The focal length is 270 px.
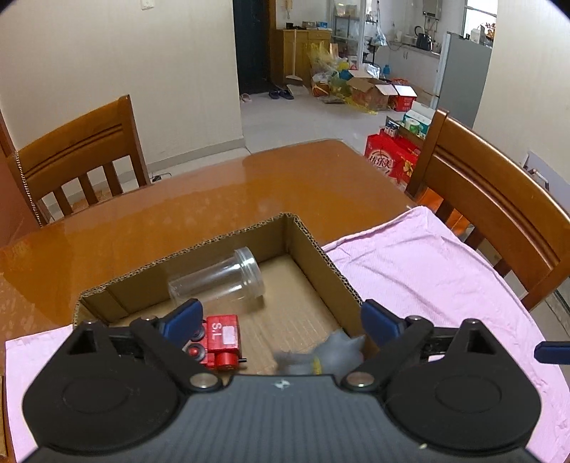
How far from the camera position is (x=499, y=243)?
0.356m

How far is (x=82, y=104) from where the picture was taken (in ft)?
4.012

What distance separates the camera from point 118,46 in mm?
1089

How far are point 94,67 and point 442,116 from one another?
1863mm

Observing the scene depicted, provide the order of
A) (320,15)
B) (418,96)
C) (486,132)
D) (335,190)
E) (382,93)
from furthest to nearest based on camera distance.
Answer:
(418,96), (320,15), (382,93), (486,132), (335,190)

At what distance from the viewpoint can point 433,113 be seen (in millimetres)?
1428

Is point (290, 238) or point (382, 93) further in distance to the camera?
point (382, 93)

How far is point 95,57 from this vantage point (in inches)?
41.58

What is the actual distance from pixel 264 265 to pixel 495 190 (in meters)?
0.420

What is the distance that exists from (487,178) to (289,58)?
341.3cm

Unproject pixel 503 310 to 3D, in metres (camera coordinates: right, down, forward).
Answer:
(0.303, 0.097, 0.260)

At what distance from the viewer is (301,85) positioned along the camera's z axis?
10.267 ft

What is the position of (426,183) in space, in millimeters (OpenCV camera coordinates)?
(297, -114, 477)

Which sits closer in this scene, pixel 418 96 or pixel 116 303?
pixel 116 303

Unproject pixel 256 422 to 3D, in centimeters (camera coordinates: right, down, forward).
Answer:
(-0.5, 3.8, 4.5)

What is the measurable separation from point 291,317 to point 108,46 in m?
1.860

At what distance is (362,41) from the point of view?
279.6cm

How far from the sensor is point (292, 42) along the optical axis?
8.982 ft

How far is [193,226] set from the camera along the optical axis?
14.72 inches

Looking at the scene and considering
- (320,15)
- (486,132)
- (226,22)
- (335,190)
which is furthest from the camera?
(320,15)

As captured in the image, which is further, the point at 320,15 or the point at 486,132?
the point at 320,15

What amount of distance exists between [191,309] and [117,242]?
1.016ft

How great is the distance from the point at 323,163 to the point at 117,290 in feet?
1.329
